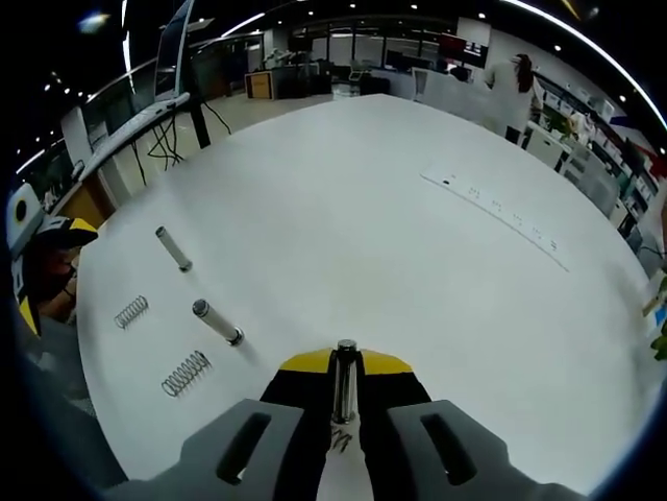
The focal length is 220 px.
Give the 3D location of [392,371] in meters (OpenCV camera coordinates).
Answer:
(0.021, 0.049, 0.083)

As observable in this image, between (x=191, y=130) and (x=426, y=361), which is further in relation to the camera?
(x=191, y=130)

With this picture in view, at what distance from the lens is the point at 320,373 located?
0.272 feet

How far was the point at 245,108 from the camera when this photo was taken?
357.7 centimetres

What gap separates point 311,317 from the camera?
6.90 inches

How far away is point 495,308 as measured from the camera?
179mm

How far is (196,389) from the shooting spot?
0.412 ft

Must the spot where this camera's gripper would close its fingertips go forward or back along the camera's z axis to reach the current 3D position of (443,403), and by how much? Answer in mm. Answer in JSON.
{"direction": "back", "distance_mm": 71}

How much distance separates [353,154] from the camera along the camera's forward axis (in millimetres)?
355

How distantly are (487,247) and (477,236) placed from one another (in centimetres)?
2.0

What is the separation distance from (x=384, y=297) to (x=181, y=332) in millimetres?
191

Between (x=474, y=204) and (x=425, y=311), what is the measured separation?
0.207m

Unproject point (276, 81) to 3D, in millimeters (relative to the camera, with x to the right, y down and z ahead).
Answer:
(-1413, -3689, 3492)

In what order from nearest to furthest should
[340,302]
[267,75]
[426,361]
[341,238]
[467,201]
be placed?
[426,361]
[340,302]
[341,238]
[467,201]
[267,75]

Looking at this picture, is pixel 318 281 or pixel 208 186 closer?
pixel 318 281

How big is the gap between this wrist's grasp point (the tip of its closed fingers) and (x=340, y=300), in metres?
0.066

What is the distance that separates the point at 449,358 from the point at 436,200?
20.9 centimetres

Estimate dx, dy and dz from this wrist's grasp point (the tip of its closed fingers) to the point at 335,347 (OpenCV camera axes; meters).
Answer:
(-0.010, 0.010, 0.035)

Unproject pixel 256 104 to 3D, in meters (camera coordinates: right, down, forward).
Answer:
(-1.846, -3.215, 3.680)

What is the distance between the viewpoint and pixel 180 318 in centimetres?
16.4

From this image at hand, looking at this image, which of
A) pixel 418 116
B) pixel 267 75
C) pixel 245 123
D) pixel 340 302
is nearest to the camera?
pixel 340 302

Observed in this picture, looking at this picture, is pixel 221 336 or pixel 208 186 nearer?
pixel 221 336

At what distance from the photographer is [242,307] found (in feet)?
0.583

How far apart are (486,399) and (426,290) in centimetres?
11.8

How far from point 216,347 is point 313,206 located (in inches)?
7.46

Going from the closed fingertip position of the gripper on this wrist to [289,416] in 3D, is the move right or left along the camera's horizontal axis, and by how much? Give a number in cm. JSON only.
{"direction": "left", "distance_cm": 2.0}

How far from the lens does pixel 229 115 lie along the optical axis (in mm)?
3285
